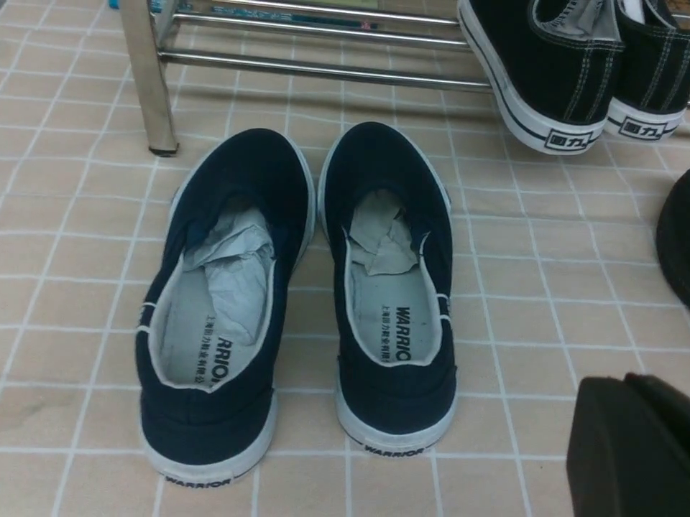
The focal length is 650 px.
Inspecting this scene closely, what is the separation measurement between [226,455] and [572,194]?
355 mm

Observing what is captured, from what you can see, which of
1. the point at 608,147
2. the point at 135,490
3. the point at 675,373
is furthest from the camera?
the point at 608,147

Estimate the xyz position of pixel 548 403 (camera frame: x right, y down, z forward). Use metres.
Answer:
(0.121, 0.087, 0.384)

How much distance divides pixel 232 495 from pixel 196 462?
3.7 centimetres

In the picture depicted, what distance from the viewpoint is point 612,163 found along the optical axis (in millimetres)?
561

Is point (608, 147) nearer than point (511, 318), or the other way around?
point (511, 318)

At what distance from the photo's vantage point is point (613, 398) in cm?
10.4

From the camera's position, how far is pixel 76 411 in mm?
359

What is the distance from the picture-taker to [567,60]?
406 mm

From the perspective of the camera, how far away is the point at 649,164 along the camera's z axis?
22.17 inches

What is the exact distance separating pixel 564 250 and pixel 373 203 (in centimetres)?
15.7

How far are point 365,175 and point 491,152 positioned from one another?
17.3cm

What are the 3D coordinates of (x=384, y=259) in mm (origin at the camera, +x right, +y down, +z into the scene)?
(26, 1, 420)

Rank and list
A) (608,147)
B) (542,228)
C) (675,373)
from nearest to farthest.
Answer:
(675,373) < (542,228) < (608,147)

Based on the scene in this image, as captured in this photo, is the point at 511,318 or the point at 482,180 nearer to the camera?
the point at 511,318

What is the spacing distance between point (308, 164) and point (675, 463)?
0.452m

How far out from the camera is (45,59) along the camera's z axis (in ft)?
1.952

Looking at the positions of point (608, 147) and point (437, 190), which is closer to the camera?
point (437, 190)

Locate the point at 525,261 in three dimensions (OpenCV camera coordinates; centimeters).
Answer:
(13.1, 0.2, 46.6)

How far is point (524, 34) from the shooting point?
0.439 m

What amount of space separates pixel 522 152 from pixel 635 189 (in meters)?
0.098

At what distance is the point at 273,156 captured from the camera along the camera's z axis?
1.478 ft

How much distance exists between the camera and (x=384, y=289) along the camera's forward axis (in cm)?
41.0
